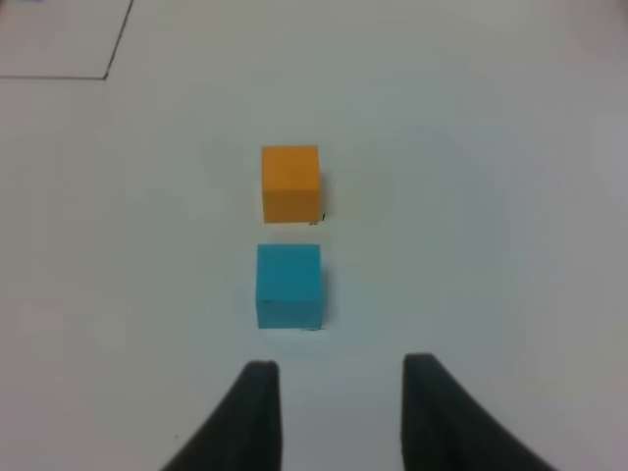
Does the blue matte cube @ (288, 296) come in wider than 2.2 inches?
[1] Yes [2] No
Answer: 2
Is the orange cube @ (290, 176) wider than 0.74 inches in width?
[1] Yes [2] No
Answer: 1
What vertical direction in the picture is the blue matte cube @ (288, 296) from the orange cube @ (290, 176), up or down?
[1] up [2] down
Answer: 2
